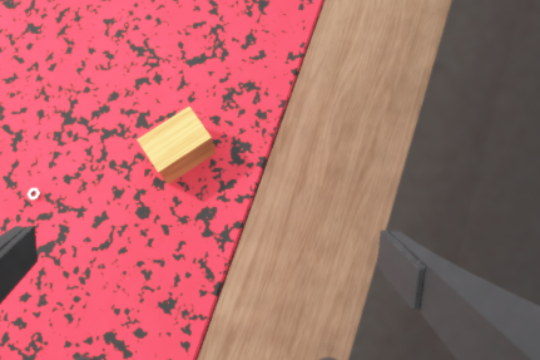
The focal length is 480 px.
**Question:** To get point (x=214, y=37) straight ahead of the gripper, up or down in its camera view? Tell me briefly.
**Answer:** The answer is up.

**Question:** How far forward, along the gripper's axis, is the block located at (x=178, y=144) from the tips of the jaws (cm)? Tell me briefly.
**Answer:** 26.5 cm.

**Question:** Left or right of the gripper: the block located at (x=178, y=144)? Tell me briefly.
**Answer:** Left, no doubt.

